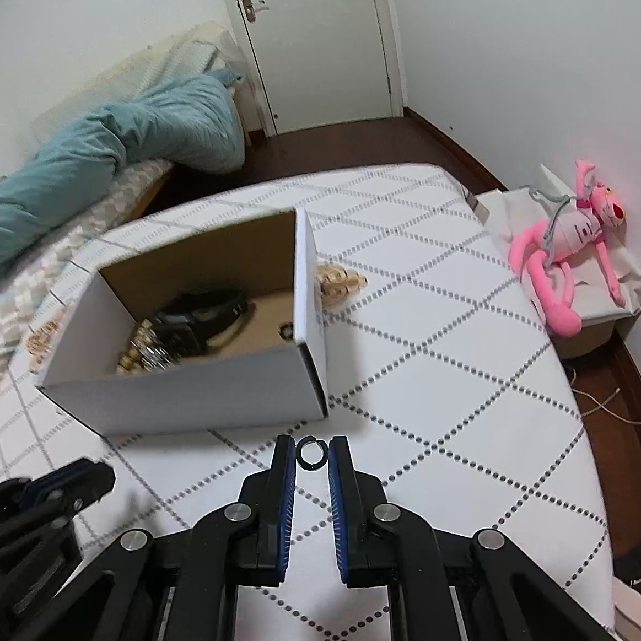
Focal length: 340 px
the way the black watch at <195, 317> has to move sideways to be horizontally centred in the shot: right.
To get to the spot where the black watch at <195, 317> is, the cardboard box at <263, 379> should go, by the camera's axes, 2.2 inches left, 1.5 inches up and 2.5 inches forward.
